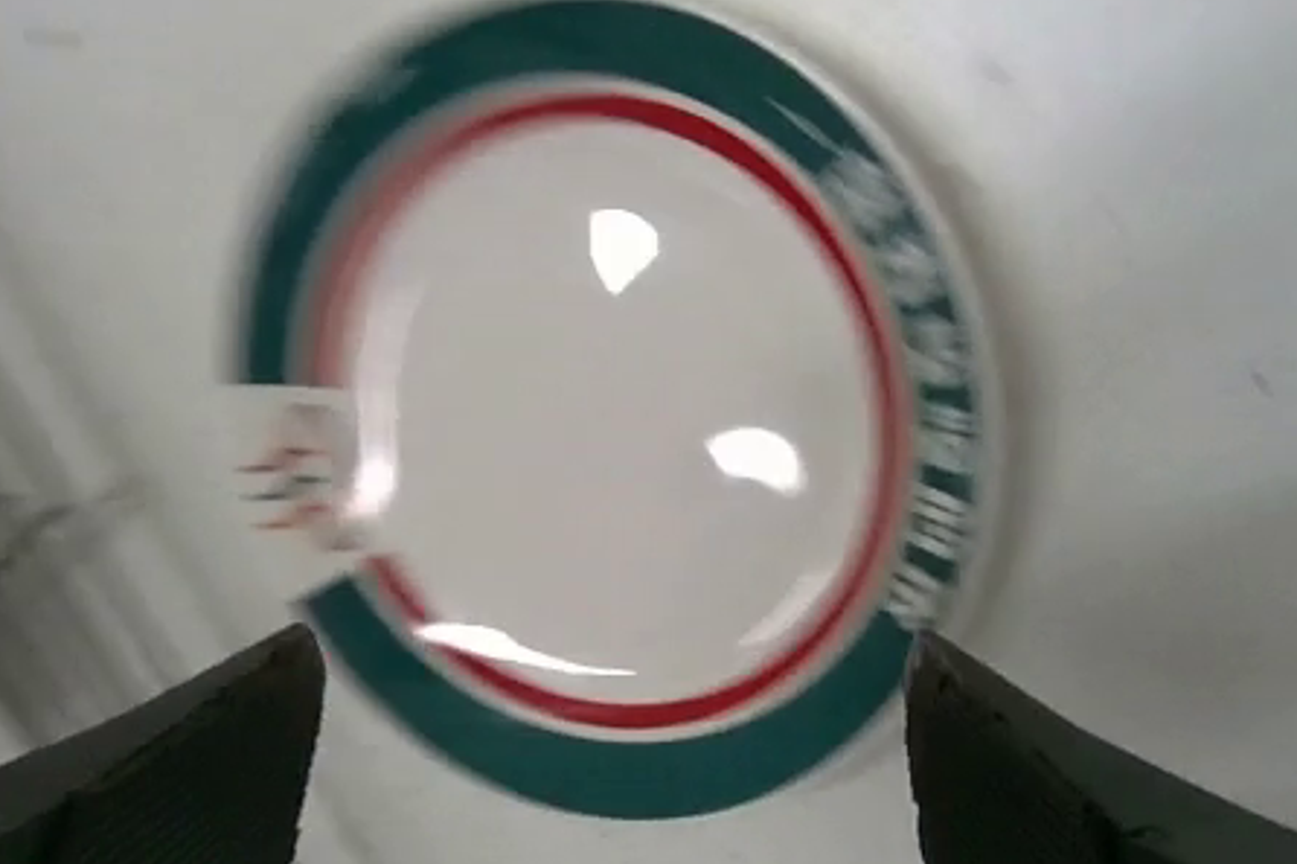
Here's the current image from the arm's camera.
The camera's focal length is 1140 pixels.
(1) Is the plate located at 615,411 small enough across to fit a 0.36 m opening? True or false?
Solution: true
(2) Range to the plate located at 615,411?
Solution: 10.6 in
